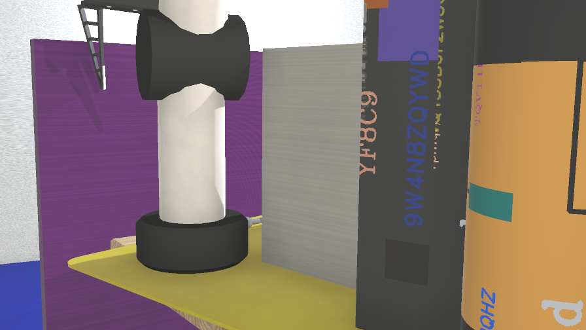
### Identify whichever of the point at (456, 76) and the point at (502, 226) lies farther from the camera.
point at (456, 76)

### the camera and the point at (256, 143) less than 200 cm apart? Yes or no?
yes

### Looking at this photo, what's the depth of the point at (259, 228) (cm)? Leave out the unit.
59.1

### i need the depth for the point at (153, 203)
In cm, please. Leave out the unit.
81.6

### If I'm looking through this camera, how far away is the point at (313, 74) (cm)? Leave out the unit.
42.2

